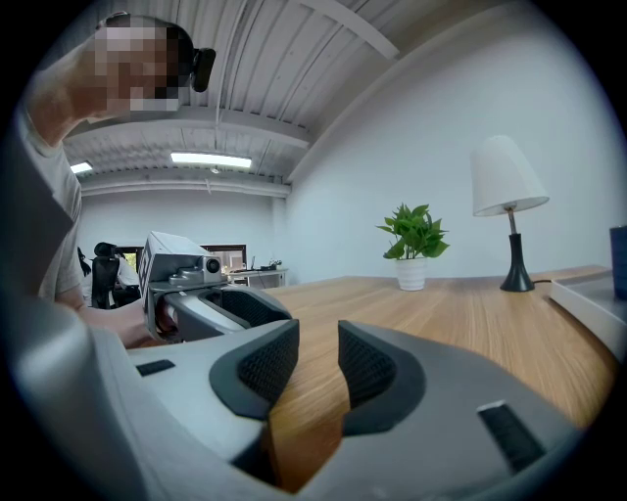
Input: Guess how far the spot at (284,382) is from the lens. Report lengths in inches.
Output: Somewhere near 3.1 in.
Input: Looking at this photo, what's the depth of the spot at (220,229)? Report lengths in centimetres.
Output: Close to 271.1 cm.
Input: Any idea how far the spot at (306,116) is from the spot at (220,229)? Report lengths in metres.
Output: Just about 2.562 m.
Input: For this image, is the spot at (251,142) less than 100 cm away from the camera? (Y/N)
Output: N
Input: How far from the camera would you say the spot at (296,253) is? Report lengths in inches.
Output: Around 104.1 in.
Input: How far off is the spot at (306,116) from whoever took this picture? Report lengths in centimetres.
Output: That's 176.9 cm.
